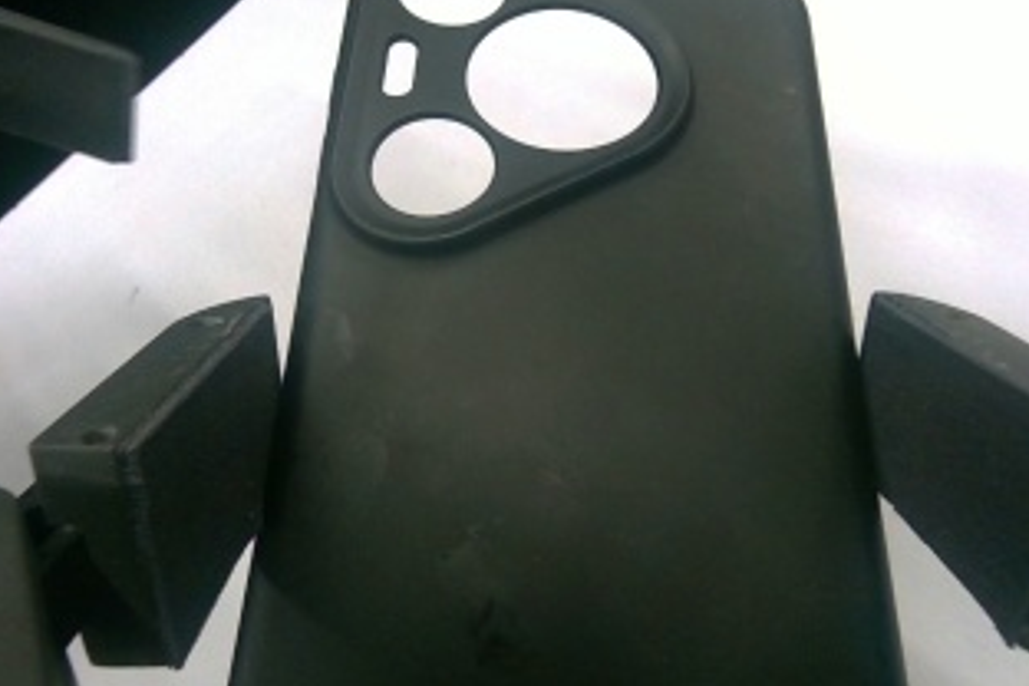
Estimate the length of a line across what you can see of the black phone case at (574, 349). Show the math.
Actual size ~ 6.9 cm
Edges: (291, 349), (852, 349)
Size in the image = 852 - 291 = 561 px
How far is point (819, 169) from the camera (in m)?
0.097
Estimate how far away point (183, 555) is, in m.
0.068
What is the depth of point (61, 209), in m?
0.375
